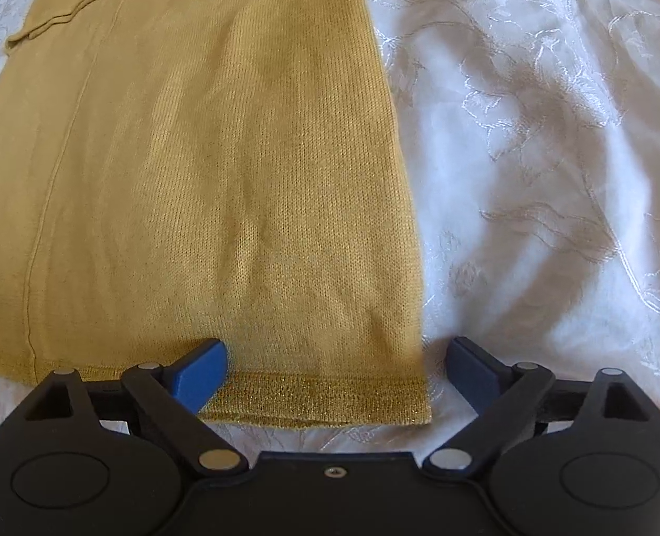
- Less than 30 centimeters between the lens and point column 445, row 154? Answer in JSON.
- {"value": true}
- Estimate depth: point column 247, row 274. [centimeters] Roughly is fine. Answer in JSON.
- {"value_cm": 13}
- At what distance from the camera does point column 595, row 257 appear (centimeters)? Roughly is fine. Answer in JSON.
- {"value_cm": 11}
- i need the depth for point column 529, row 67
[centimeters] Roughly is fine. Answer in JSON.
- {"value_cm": 13}
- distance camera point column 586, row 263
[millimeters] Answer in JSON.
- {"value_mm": 110}
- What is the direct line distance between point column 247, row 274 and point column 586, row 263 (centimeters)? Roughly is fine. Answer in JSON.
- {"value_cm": 12}
